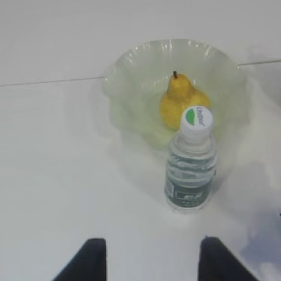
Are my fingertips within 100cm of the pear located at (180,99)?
yes

